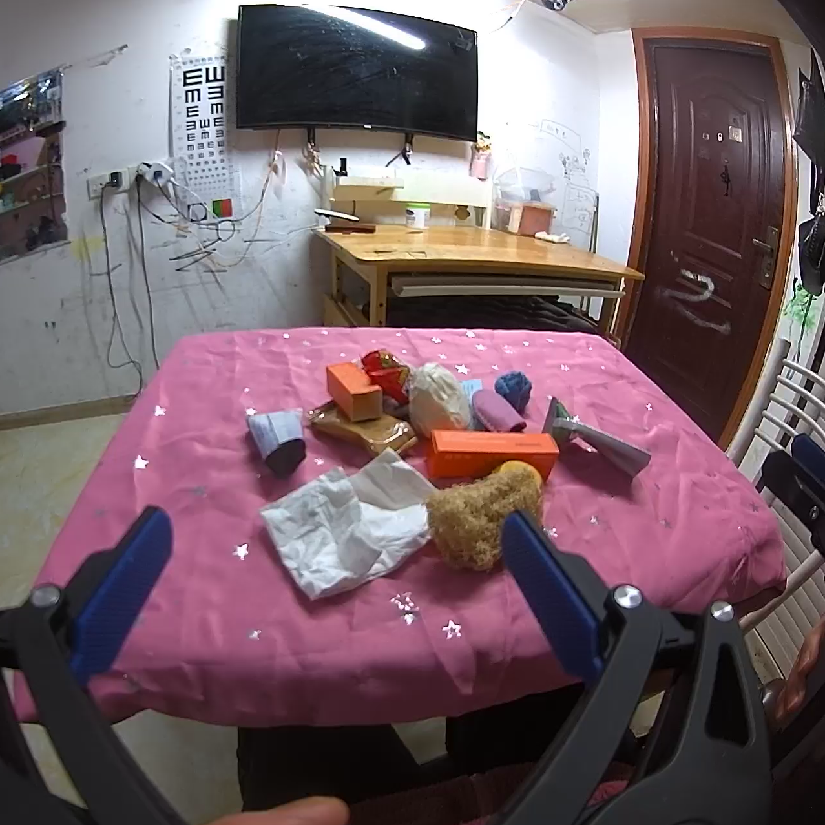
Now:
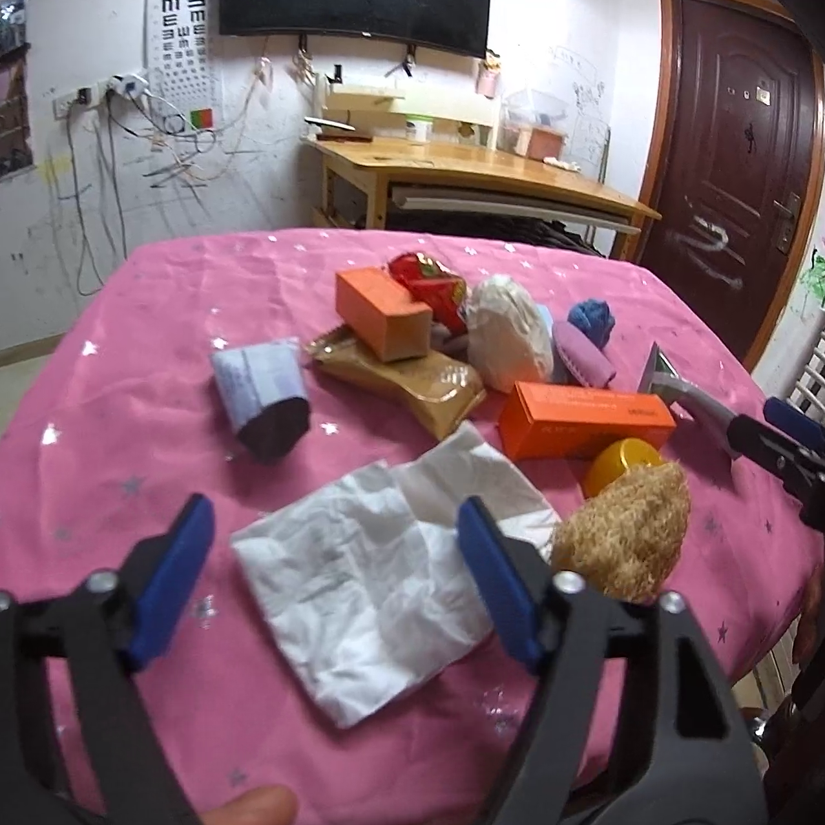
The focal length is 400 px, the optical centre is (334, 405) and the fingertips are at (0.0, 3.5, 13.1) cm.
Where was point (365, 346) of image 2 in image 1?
[342, 413]
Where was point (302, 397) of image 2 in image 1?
[301, 439]
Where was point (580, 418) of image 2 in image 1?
[473, 449]
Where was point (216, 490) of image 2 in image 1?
[251, 492]
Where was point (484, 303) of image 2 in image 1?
[415, 383]
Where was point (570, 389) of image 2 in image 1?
[470, 433]
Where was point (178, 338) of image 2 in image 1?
[221, 407]
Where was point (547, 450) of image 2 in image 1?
[457, 471]
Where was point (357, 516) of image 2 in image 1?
[326, 493]
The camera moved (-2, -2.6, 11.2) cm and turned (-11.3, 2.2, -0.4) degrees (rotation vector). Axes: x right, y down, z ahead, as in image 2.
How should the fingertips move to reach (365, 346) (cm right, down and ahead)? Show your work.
Same point in image 1: (342, 413)
Lens distortion: small
Corrected for the turn = (342, 413) rotated by (11.3, -2.2, 0.4) degrees = (327, 333)
Parallax in x = 327 - 365 = -38 px
Pixels from centre = 327 - 334 = -7 px
Depth = (focal length · move right - pixels from centre · move ahead) / parallax = (400 · (-2) - (-7) · 11.2) / (-38) = (-800 - (-78.4)) / (-38) = -721.6 / (-38) = 19.0 cm
Right of the camera = (x - centre x) · depth / focal length = (365 - 334) · 19.0 / 400 = 1.5 cm
Down from the camera = (y - centre y) · depth / focal length = (346 - 405) · 19.0 / 400 = -2.8 cm
Offset = (right, down, depth) - fingertips = (1.5, -2.8, 19.0) - (0.0, 3.5, 13.1) = (1.5, -6.3, 5.9) cm
Would closing now pinch that exact spot? no
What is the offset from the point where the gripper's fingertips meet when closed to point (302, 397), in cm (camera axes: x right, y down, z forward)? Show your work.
Same point in image 1: (301, 439)
Lens distortion: small
Corrected for the turn = (301, 439) rotated by (11.3, -2.2, 0.4) degrees = (285, 360)
Parallax in y = 360 - 397 = -37 px
Pixels from centre = 360 - 405 = -45 px
Depth = (focal length · move down - pixels from centre · move ahead) / parallax = (400 · (-2.6) - (-45) · 11.2) / (-37) = (-1040 - (-504)) / (-37) = -536 / (-37) = 14.5 cm
Right of the camera = (x - centre x) · depth / focal length = (302 - 334) · 14.5 / 400 = -1.2 cm
Down from the camera = (y - centre y) · depth / focal length = (397 - 405) · 14.5 / 400 = -0.3 cm
Offset = (right, down, depth) - fingertips = (-1.2, -0.3, 14.5) - (0.0, 3.5, 13.1) = (-1.2, -3.8, 1.4) cm
Would closing now pinch that exact spot? no
